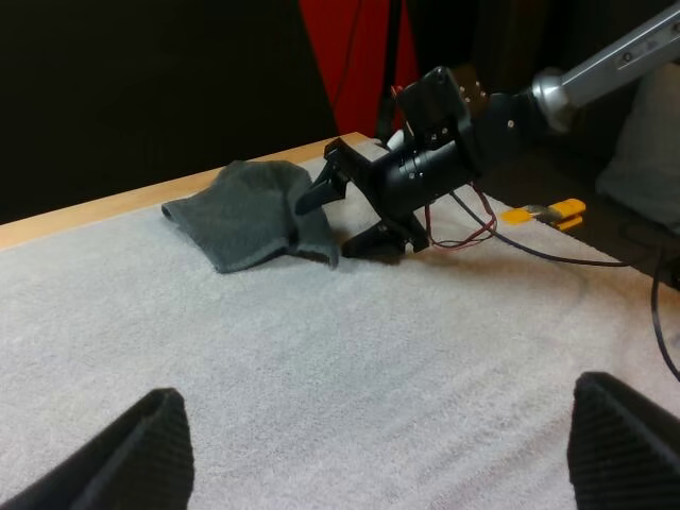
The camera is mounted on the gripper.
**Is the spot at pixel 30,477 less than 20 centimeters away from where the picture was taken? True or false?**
false

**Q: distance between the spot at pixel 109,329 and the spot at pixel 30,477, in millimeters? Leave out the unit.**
163

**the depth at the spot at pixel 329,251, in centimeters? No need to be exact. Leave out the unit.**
71

